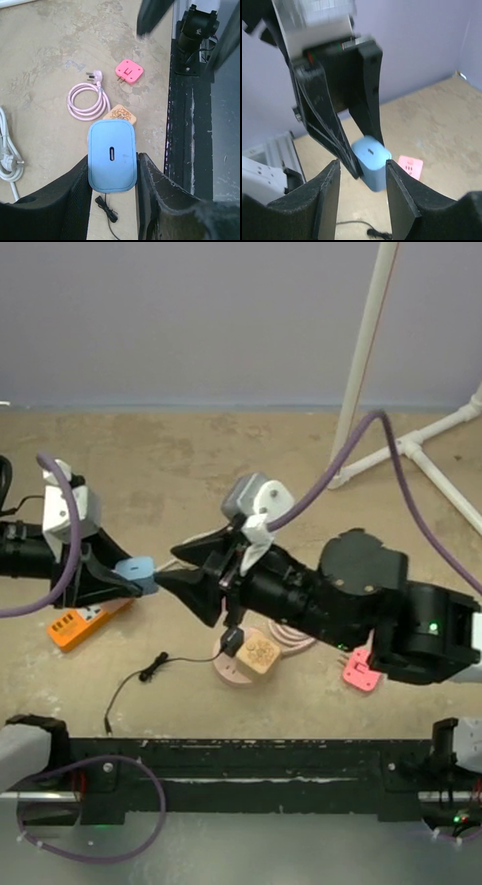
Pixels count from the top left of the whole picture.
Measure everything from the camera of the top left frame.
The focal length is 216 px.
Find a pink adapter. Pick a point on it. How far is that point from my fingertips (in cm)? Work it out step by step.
Where the fingertips would meet: at (118, 157), depth ≈ 14.8 cm
Pink adapter: at (129, 71), depth ≈ 57.8 cm
Forward = object depth - fingertip depth = 57.8 - 14.8 = 43.0 cm
Right of the fingertips ≈ 0.8 cm
Down from the fingertips ≈ -16.0 cm
Total distance = sqrt(forward^2 + right^2 + down^2) = sqrt(43.0^2 + 0.8^2 + (-16.0)^2) = 45.9 cm
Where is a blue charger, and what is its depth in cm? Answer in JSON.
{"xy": [112, 155], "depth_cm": 12.3}
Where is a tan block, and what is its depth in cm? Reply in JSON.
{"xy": [124, 113], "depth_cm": 44.9}
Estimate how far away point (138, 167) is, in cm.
12.8
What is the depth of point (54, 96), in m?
0.55
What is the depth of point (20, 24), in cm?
63.6
